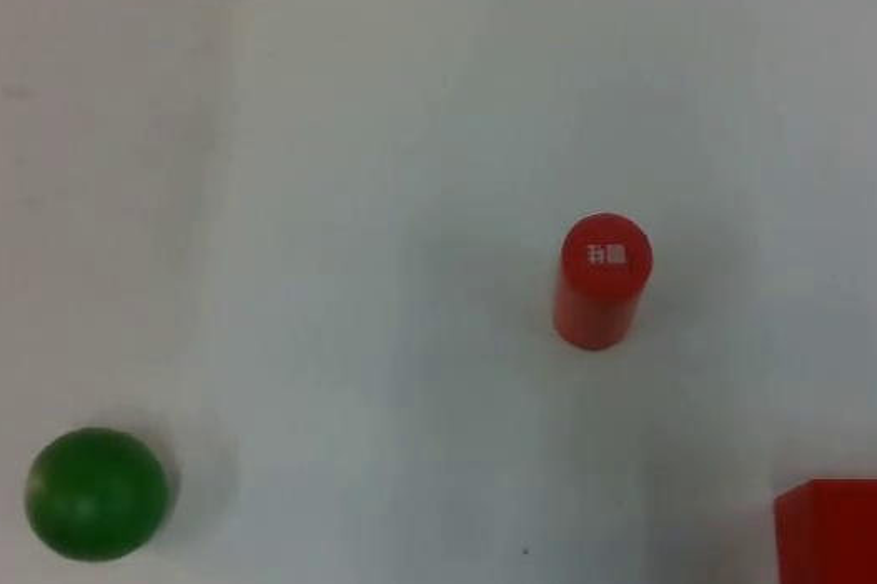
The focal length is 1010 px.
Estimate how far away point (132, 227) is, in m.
0.387
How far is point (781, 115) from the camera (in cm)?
39.7
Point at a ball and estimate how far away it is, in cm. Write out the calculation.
Position in the image: (97, 488)
Edges: (97, 428), (97, 559)
Span in the image = 559 - 428 = 131 px
Real span ≈ 4.3 cm
Distance = focal length * real span / span in the image = 1010 * 4.3 / 131 = 33.2 cm
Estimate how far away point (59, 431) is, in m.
0.368
